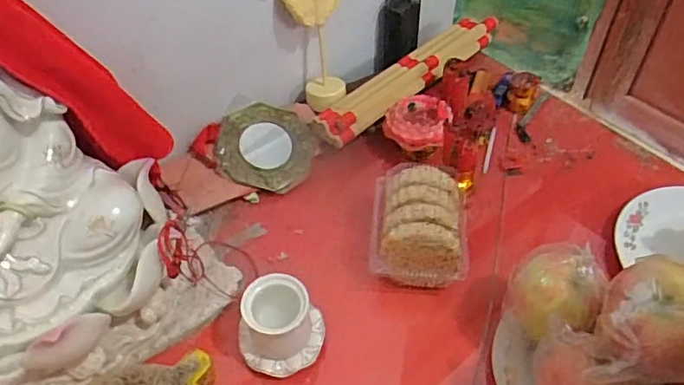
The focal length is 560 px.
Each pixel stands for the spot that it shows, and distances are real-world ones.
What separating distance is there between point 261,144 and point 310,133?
0.07 meters

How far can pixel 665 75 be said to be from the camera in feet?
5.61

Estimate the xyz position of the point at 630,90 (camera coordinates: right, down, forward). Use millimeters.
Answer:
(935, -329, 1808)

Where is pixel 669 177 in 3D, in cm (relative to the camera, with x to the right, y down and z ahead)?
(41.9, -1.9, 71.3)

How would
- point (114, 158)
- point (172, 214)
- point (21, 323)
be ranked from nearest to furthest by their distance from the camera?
point (21, 323) < point (114, 158) < point (172, 214)

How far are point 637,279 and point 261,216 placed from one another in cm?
42.4

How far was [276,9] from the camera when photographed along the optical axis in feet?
2.24

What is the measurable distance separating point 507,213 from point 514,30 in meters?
1.59

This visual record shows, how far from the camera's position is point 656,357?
41.0 cm

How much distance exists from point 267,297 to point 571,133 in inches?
19.10

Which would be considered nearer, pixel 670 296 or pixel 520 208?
pixel 670 296

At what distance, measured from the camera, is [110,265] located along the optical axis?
52.2 cm

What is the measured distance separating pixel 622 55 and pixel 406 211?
163.6 centimetres

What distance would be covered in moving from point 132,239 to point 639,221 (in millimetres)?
563

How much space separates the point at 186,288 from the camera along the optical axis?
0.61 meters

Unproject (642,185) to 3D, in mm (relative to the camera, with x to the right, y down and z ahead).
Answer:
(384, -9, 712)

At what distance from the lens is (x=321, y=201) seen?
0.73 m

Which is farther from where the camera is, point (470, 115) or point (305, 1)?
point (470, 115)

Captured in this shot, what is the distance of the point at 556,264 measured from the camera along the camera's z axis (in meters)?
0.52

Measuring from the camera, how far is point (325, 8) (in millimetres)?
709

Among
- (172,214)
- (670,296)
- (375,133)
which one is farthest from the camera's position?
(375,133)

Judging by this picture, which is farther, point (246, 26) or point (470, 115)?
point (470, 115)

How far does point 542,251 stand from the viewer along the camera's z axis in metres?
0.54
